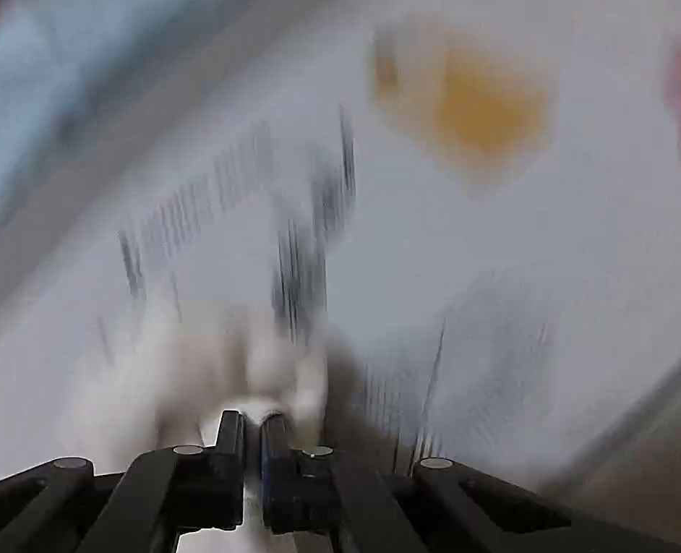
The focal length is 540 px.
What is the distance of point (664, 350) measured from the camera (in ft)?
0.575

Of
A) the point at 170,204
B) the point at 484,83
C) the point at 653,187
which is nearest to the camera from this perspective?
the point at 653,187

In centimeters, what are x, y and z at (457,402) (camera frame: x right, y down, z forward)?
(4.6, 4.7, 20.1)

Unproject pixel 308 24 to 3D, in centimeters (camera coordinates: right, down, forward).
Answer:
(-1.9, -18.6, 37.1)

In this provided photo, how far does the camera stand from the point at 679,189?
20.0 centimetres

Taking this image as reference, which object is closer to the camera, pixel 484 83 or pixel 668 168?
pixel 668 168

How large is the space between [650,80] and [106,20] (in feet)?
1.462

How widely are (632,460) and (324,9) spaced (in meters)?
0.355

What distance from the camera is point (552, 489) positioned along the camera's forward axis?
17.0 centimetres

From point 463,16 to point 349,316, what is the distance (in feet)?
0.672

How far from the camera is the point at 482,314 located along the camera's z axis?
214mm

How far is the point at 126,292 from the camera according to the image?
12.30 inches

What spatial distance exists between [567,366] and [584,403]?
16 mm

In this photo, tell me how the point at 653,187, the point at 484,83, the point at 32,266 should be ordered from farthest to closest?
the point at 32,266 > the point at 484,83 > the point at 653,187

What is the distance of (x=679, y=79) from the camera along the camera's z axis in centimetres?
22.2

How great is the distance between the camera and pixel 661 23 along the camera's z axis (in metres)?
0.241

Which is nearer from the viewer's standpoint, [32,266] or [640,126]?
[640,126]

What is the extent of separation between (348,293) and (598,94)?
161 millimetres

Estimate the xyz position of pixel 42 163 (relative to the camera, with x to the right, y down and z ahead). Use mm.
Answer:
(-284, -114, 459)

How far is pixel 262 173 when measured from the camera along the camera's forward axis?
1.020 ft

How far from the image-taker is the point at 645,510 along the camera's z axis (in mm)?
152

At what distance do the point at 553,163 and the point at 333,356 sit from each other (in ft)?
0.436
